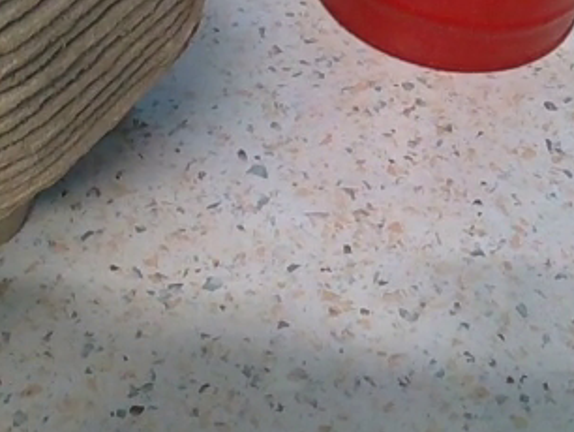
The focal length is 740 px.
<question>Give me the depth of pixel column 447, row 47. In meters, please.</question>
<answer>Approximately 0.214m.</answer>
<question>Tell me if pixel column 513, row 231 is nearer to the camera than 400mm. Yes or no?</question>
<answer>Yes</answer>
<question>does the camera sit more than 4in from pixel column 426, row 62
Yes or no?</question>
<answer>Yes</answer>
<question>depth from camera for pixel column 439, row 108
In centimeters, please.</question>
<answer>About 21.4cm from the camera.</answer>
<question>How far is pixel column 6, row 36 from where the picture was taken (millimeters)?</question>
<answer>I'd say 99mm.</answer>
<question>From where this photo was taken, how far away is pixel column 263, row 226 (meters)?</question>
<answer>0.187m from the camera.</answer>
